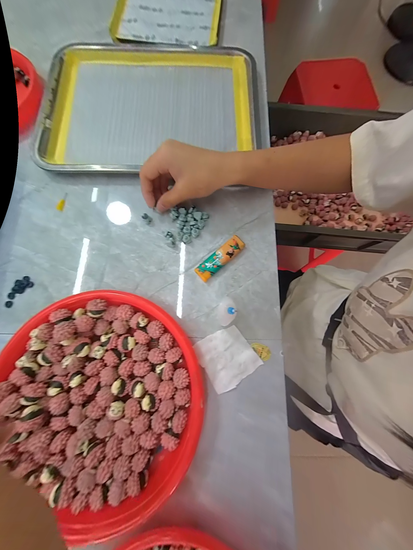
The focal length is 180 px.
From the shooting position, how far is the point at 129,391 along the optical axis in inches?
8.15

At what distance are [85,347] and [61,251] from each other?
14.6 centimetres

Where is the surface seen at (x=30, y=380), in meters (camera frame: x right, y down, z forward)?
(-0.197, 0.118, 0.199)

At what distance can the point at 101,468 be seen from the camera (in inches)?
7.43

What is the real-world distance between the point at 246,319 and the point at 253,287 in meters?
0.045

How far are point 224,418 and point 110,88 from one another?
552 millimetres

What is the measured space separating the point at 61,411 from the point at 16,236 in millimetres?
248

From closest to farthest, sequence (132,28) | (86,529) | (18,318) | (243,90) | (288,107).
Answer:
(86,529), (18,318), (243,90), (132,28), (288,107)

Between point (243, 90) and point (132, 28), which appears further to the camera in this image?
point (132, 28)

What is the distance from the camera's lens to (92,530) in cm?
17.3

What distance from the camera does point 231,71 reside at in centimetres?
32.7

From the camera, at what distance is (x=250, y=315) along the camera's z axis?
0.240 metres

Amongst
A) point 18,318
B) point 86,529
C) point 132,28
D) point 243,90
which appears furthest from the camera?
point 132,28

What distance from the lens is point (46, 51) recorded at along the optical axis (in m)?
0.335

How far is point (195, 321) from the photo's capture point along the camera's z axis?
9.33 inches

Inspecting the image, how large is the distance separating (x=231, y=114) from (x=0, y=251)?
41.7cm

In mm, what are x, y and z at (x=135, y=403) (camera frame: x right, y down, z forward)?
(-80, 145, 201)

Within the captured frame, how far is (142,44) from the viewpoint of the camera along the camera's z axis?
0.318 meters

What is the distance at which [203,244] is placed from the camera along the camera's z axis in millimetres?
260

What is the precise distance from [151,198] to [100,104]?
0.225 meters

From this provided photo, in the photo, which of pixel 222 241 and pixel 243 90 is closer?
pixel 222 241

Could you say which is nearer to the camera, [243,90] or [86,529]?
[86,529]

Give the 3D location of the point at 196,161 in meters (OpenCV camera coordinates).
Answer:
(-0.011, -0.130, 0.203)
